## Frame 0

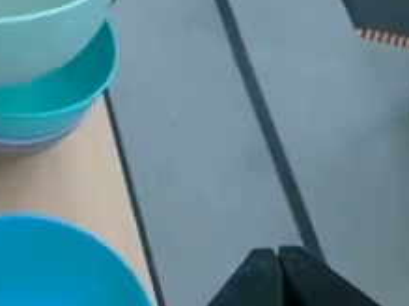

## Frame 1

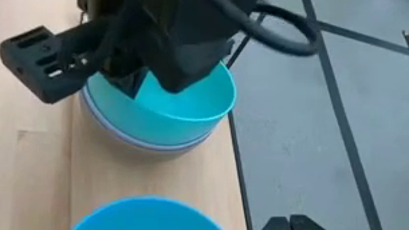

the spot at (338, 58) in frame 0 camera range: 8.4 ft
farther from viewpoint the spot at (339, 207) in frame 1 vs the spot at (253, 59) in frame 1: The spot at (253, 59) in frame 1
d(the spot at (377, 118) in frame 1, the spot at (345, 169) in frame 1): 1.5 ft
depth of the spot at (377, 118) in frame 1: 7.2 ft
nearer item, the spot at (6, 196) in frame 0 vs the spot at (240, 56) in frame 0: The spot at (6, 196) in frame 0
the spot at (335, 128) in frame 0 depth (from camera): 7.5 ft
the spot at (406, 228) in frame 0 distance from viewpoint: 7.3 ft
